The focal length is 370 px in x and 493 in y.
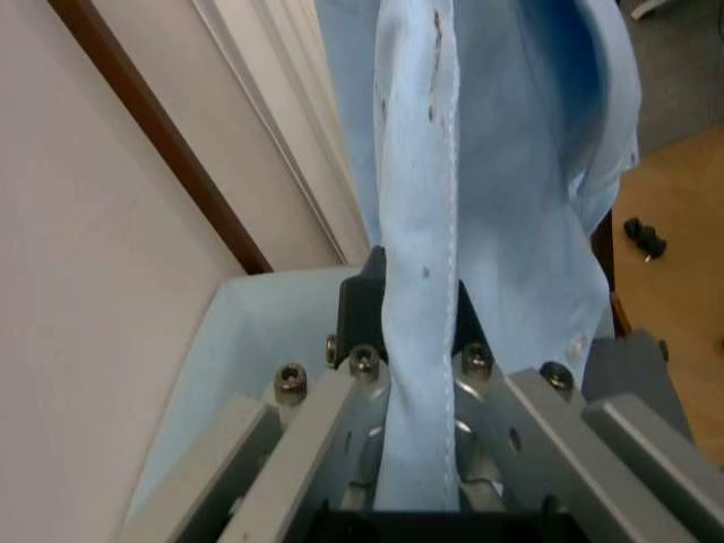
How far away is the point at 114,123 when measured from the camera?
2.223 feet

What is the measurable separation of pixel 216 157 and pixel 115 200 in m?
0.316

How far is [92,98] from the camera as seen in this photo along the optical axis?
65.2cm

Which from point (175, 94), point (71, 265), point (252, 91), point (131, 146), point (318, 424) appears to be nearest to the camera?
point (318, 424)

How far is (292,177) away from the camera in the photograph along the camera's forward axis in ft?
4.073

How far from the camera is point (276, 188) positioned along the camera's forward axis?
1.152 meters

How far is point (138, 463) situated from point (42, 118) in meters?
0.436

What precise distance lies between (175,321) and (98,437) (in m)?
0.201

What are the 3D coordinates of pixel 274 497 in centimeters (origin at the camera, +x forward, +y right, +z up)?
(6.1, -1.4, -2.8)

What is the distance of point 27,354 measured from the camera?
19.47 inches

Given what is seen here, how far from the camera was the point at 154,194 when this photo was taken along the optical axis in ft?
2.395

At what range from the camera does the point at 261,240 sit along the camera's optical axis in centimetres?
102.3

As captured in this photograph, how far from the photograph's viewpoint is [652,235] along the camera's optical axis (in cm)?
111.0

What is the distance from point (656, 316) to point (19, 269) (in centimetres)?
137.8

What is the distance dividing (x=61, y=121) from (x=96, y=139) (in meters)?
0.054

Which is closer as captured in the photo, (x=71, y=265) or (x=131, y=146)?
(x=71, y=265)

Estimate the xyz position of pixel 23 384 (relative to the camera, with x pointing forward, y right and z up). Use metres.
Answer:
(0.484, -0.442, -0.109)

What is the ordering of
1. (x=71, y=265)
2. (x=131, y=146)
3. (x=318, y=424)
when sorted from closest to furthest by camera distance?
(x=318, y=424)
(x=71, y=265)
(x=131, y=146)

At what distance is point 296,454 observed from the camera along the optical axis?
0.068m

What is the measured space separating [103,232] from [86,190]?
0.187 feet

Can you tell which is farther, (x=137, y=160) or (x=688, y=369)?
(x=688, y=369)

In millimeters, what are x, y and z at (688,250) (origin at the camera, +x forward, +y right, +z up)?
(1049, 945, 49)

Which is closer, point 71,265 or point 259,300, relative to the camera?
point 71,265
